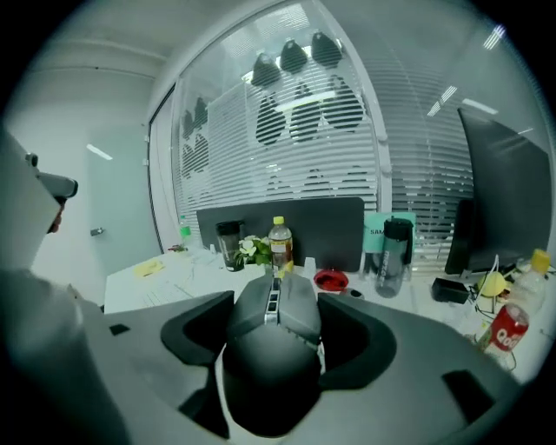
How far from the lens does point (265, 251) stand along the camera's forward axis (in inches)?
15.92

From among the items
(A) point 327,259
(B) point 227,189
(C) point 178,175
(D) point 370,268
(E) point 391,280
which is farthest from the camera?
(C) point 178,175

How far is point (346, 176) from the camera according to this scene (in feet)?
1.237

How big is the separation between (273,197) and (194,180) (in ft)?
1.987

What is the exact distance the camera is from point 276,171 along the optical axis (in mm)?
489

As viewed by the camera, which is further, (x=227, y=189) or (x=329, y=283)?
(x=227, y=189)

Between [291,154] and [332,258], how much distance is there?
0.395 meters

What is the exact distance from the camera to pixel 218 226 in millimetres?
441

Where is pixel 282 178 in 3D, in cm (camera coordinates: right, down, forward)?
(1.5, -17.6, 48.1)

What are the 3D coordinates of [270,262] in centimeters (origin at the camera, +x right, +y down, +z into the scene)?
(-2.6, 11.7, 40.6)

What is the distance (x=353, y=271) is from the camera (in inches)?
14.48

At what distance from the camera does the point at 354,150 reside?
350 mm

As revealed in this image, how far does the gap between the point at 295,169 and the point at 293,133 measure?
148 millimetres

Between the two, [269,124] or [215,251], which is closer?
[269,124]

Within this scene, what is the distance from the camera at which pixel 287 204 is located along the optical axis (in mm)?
422

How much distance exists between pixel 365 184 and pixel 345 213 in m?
0.122

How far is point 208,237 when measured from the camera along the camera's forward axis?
2.220 feet

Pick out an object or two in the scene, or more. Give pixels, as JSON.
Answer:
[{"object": "mouse", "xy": [275, 335]}]
